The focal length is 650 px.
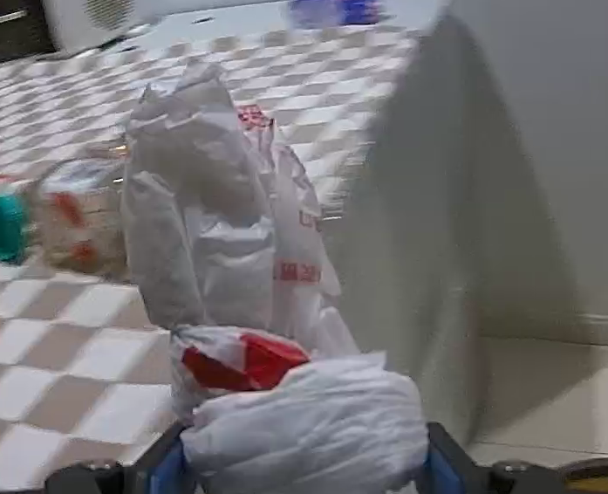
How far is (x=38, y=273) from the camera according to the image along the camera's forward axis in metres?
0.444

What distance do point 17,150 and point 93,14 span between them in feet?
1.442

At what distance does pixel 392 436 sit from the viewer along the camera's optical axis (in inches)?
4.28

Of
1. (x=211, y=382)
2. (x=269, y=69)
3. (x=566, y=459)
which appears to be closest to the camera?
(x=211, y=382)

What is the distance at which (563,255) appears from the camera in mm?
1240

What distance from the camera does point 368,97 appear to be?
1.983 ft

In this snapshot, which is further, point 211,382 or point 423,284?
point 423,284

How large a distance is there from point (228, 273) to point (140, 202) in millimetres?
24

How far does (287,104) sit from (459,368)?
57.0 cm

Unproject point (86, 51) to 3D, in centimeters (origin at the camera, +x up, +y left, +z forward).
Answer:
(33.4, 36.9, 103.1)

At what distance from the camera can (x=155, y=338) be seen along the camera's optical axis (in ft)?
1.169

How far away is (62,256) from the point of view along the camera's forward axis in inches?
17.26

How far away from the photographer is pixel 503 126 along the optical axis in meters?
1.141

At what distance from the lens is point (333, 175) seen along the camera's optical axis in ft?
1.542

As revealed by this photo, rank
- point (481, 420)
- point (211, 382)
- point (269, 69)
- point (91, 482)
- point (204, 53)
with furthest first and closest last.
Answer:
point (481, 420)
point (204, 53)
point (269, 69)
point (211, 382)
point (91, 482)

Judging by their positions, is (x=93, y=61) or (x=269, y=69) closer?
(x=269, y=69)

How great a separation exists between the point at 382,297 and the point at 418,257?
0.148 metres

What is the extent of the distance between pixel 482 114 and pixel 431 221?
442 millimetres

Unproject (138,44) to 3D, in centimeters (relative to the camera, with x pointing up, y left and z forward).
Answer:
(34.8, 28.3, 105.1)

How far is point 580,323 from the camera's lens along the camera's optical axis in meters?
1.303

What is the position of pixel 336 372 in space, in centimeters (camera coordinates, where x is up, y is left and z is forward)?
(-2.2, -0.6, 11.5)

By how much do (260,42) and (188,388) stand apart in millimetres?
800
